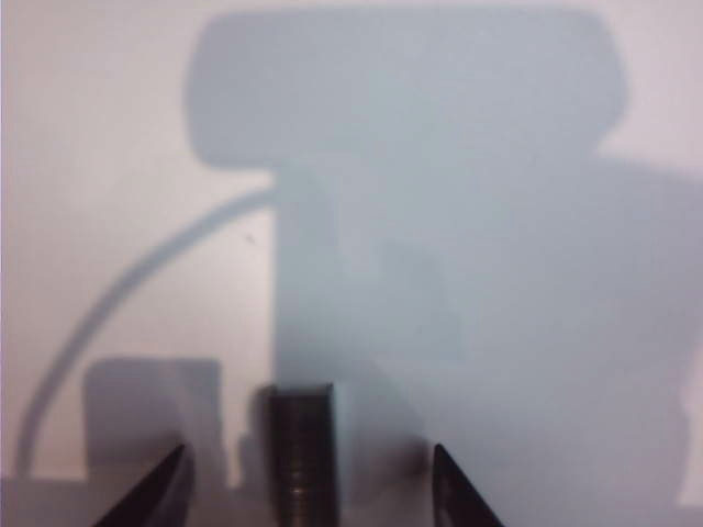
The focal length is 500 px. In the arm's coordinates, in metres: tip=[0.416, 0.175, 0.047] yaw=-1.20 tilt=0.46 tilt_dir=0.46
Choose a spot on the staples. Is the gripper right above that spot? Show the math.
Staples: at (302, 455)
Where the gripper would land: (313, 447)
Offset right in the picture ≈ -0.003 m
Offset up in the picture ≈ -0.001 m
Picture right, in the arm's axes = (cos(yaw), sin(yaw)) = (cos(-1.20), sin(-1.20)) = (0.362, -0.932)
Picture up, in the arm's axes = (-sin(yaw), cos(yaw)) = (0.932, 0.362)
Move = offset right × picture right + offset up × picture up = -0.003 × (0.362, -0.932) + (-0.001) × (0.932, 0.362) = (-0.002, 0.002) m
Goal = tip + move = (0.416, 0.175) + (-0.002, 0.002) = (0.414, 0.177) m
Length of the move = √((-0.002)² + 0.002²) = 0.003 m
Lined up (within 0.02 m)? 0.003 < 0.02, so yes
